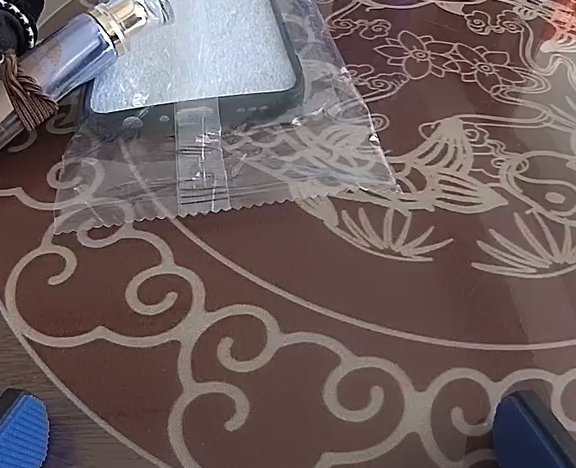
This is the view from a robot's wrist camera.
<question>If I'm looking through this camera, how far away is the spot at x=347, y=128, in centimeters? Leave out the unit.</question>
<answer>16.9</answer>
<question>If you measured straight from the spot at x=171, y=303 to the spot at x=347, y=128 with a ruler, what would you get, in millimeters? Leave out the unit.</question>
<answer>81</answer>
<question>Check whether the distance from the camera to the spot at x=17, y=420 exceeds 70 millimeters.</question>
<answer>yes</answer>
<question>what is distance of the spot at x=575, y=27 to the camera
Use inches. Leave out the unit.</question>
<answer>8.9</answer>
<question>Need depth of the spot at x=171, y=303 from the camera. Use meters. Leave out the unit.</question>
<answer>0.129</answer>
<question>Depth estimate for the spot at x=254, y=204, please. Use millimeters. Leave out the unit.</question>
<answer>148</answer>
